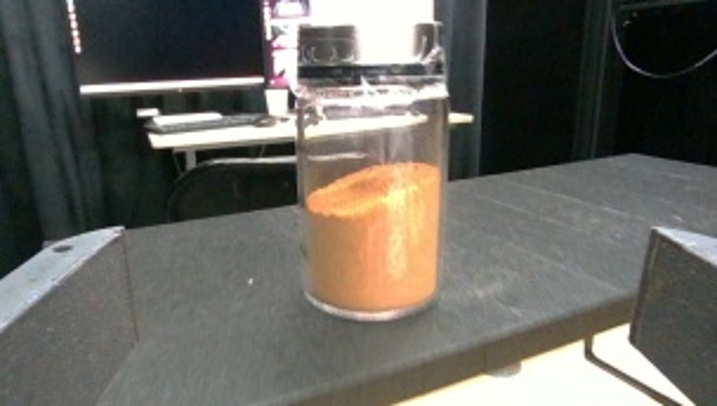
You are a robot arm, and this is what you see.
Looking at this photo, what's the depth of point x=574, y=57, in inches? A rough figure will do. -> 57 inches
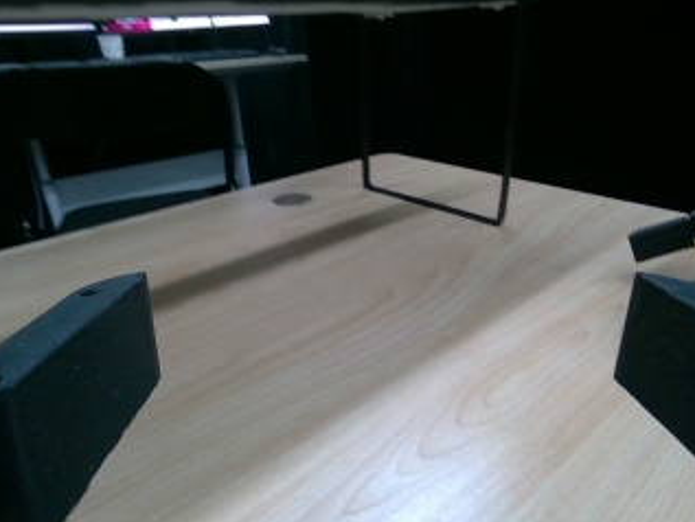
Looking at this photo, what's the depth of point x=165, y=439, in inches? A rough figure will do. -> 10 inches
